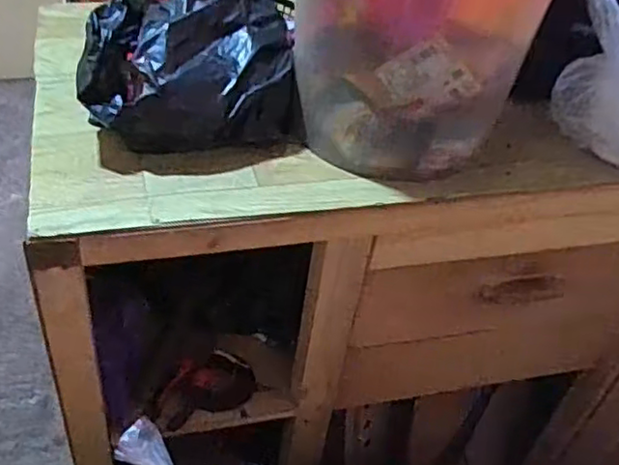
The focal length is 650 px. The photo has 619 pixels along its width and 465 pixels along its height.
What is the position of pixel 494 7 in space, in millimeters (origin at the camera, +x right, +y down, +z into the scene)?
(148, -182, 557)

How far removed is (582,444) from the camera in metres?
1.07

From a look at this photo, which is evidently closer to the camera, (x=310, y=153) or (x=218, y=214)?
(x=218, y=214)

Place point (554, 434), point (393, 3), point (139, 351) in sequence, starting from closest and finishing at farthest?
1. point (393, 3)
2. point (139, 351)
3. point (554, 434)

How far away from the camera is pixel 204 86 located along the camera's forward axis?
63.4 cm

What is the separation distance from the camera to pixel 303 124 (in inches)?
27.79

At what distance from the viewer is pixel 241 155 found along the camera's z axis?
67.9 centimetres

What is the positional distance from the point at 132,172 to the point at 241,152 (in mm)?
116

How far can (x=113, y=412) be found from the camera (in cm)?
75.4

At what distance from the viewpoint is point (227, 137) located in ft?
2.17

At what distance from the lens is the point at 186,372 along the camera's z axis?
828 millimetres

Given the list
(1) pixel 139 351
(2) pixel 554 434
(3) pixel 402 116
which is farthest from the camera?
(2) pixel 554 434

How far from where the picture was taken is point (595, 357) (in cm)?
102.5

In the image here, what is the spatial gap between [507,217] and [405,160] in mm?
128

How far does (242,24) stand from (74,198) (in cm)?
24.7

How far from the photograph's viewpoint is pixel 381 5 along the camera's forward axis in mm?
578

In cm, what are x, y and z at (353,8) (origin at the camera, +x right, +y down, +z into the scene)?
(3.7, -19.7, 59.0)

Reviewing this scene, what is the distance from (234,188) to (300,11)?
7.16 inches

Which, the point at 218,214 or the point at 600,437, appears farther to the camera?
the point at 600,437

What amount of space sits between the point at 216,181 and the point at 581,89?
0.37 meters

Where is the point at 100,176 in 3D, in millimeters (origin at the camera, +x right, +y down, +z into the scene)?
(-209, -56, 632)

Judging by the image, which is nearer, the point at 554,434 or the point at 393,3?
the point at 393,3

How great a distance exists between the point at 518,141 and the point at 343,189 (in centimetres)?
23.9
